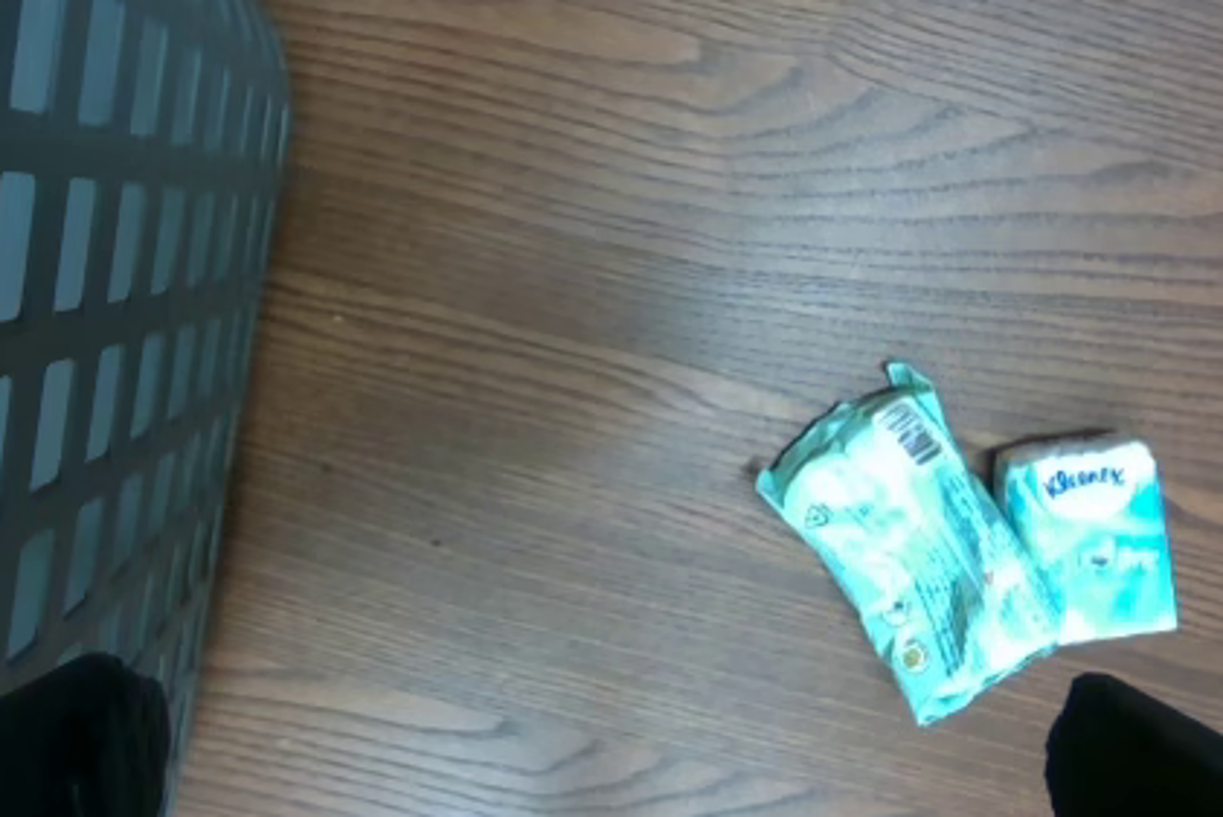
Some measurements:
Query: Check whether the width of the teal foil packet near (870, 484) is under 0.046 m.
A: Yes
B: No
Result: B
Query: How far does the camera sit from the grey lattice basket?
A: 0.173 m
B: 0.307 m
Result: A
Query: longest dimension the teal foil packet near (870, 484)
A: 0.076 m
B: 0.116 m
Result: B
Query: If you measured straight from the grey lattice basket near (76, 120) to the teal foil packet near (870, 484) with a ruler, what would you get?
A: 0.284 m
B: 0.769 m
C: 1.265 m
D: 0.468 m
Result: A
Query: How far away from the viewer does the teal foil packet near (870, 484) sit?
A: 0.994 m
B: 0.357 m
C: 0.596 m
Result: B
